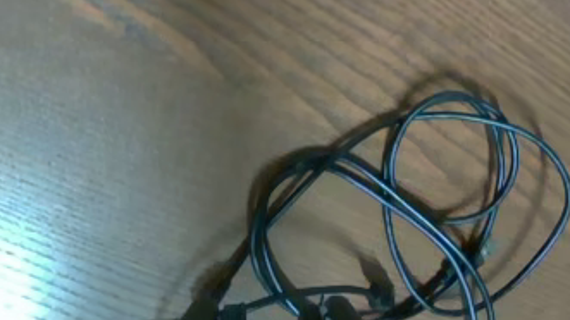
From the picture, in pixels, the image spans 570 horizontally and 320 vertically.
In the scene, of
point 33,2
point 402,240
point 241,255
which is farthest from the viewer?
point 402,240

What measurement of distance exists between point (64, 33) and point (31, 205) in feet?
0.298

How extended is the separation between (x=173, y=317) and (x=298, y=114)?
0.448ft

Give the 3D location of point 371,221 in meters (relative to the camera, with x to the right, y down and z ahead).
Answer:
(0.053, 0.038, 0.352)

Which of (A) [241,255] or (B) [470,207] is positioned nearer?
(A) [241,255]

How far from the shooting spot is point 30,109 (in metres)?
0.281

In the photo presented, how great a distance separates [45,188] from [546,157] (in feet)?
1.055

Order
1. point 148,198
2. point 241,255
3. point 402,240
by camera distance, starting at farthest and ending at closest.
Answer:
point 402,240
point 241,255
point 148,198

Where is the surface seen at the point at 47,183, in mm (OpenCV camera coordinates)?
(-124, 12, 289)

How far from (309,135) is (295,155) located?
0.015 meters

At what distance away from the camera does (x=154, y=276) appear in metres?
0.314

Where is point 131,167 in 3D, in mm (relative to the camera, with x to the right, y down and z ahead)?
(-83, 4, 301)

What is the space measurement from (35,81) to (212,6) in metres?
0.101

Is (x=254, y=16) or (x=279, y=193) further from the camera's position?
(x=279, y=193)

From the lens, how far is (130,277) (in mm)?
310

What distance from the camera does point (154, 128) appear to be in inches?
11.88

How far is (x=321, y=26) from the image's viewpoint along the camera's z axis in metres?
0.323

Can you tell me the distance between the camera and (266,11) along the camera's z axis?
31.2 centimetres

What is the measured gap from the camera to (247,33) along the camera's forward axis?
0.310 m

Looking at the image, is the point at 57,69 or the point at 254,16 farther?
the point at 254,16

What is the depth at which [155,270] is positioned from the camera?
12.36 inches

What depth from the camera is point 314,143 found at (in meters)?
0.333

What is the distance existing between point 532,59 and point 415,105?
0.322 ft
